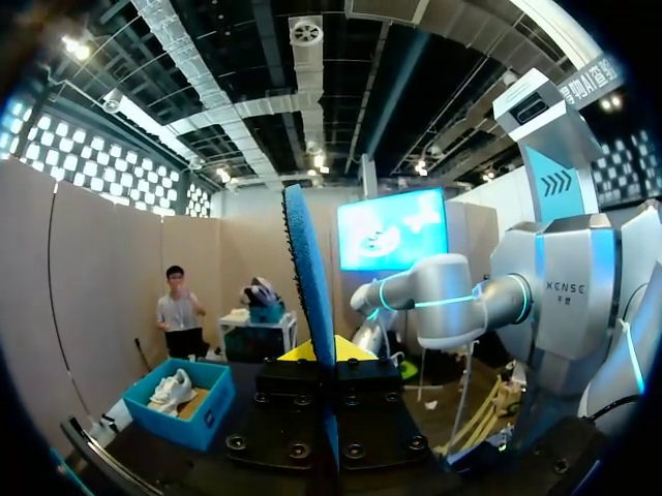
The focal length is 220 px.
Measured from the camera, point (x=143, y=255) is 170cm away.
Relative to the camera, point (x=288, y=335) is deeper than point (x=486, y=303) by 165cm.
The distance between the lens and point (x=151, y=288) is 179cm.
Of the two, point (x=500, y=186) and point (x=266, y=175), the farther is point (x=266, y=175).
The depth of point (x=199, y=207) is 644cm.
